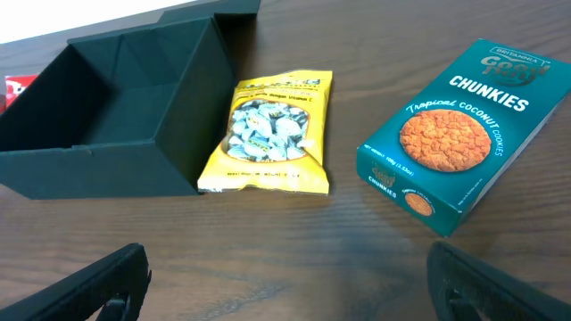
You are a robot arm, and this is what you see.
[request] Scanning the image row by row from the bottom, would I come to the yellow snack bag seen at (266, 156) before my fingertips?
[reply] No.
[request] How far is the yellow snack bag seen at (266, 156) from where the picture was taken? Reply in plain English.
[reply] About 24.9 cm.
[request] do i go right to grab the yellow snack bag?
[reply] no
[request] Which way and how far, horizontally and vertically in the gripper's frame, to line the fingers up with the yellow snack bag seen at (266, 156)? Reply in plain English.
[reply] It's 1.5 cm left and 3.0 cm down in the gripper's frame.
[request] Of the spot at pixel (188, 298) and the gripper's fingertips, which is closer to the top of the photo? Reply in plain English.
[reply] The gripper's fingertips are nearer the top of the photo than the spot at pixel (188, 298).
